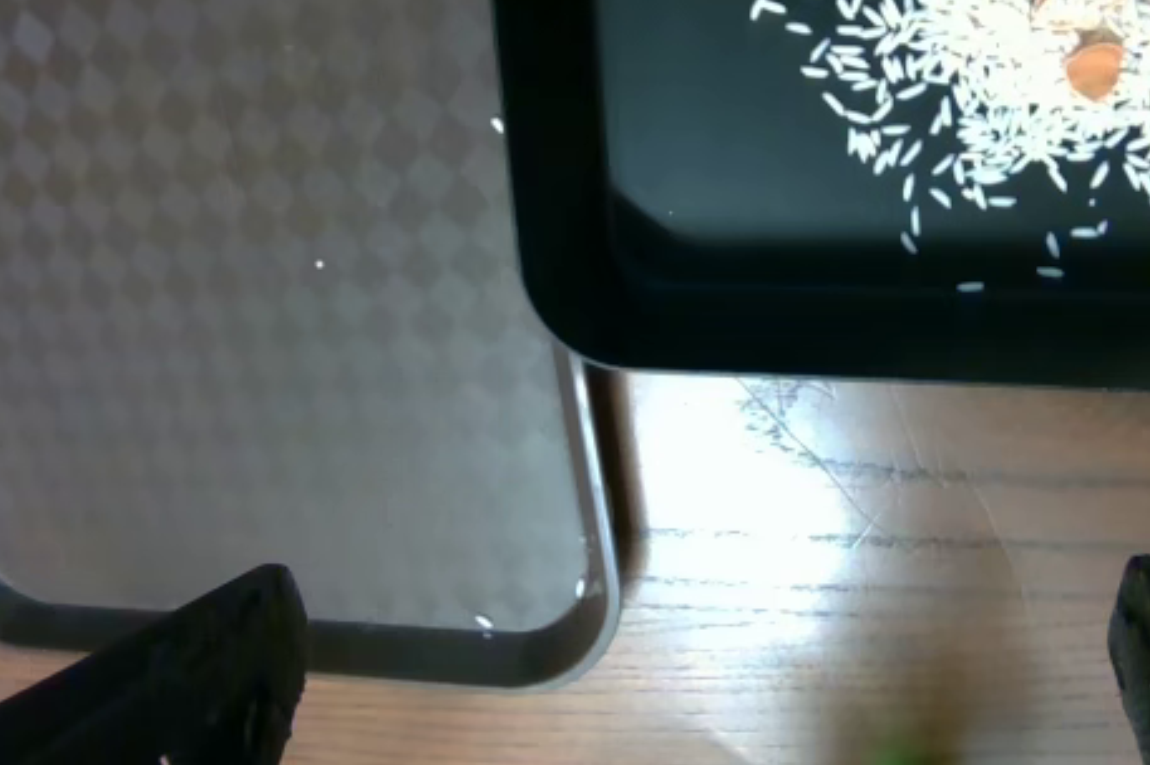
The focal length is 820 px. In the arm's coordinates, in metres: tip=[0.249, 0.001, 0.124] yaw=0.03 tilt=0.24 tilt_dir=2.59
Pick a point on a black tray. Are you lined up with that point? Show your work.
Black tray: pixel (713, 260)
Where the gripper would land: (787, 340)
Error right in the image ~ -0.023 m
Error up in the image ~ 0.015 m
Image right, in the arm's axes = (cos(yaw), sin(yaw)) = (cos(0.03), sin(0.03)) = (1.000, 0.030)
Image up, in the arm's axes = (-sin(yaw), cos(yaw)) = (-0.030, 1.000)
Move = error right * image right + error up * image up = -0.023 * (1.000, 0.030) + 0.015 * (-0.030, 1.000) = (-0.023, 0.014) m
New position = tip + move = (0.249, 0.001) + (-0.023, 0.014) = (0.226, 0.015) m
Length of the move = sqrt((-0.023)**2 + 0.014**2) = 0.027 m
Lined up (within 0.02 m)? 0.027 >= 0.02, so no
